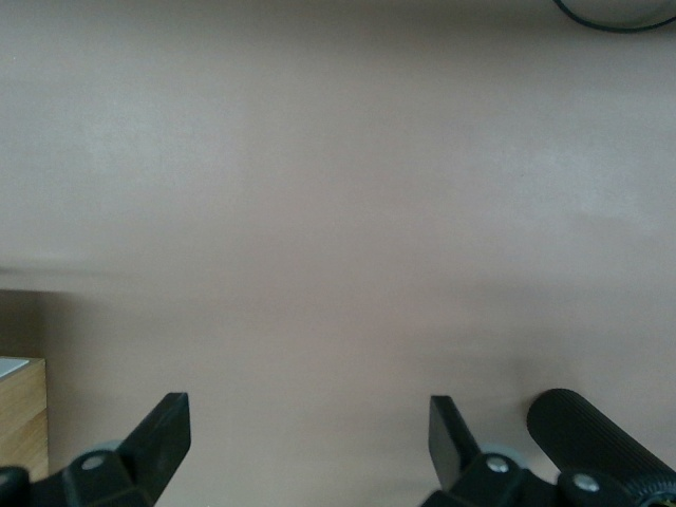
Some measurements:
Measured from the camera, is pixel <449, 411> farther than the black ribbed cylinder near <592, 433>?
No
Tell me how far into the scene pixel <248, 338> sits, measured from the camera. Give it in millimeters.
582 mm
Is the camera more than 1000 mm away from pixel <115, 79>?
No
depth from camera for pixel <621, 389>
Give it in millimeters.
608 mm
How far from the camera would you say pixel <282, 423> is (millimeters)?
600 mm
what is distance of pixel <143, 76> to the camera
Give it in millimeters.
530 mm
